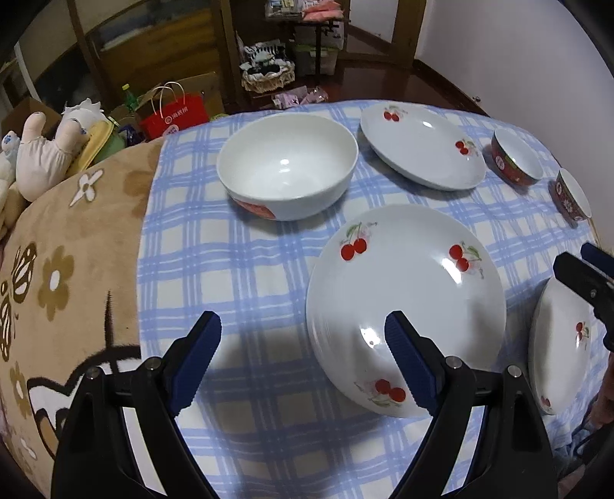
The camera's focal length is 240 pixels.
> Next: the point at (254, 445) or the point at (381, 168), which is closer to the camera?
the point at (254, 445)
> What's the depth of the point at (390, 80) in this frame? I need it in inches. Roughly is fine.
52 inches
> How far from the camera would you say the point at (383, 307) is? I need it in inches. Roughly is fine.
8 inches
> Please compute the straight-line distance between the point at (254, 445) and the point at (309, 218). I need it in inches. Roughly is fine.
9 inches
> From where this photo was taken, how far away is the point at (309, 218)? I need it in inches. Roughly is fine.
9 inches
> What's the distance to the point at (489, 341) from the camera position? I need it in inches. Roughly is fine.
6 inches
> I'd like the distance from the camera to the point at (225, 107). I need it in inches. Roughly is fine.
41 inches
> I need the actual distance from the point at (390, 80) to the point at (225, 107), not the on-screen one. I need it in inches. Roughly is fine.
47 inches
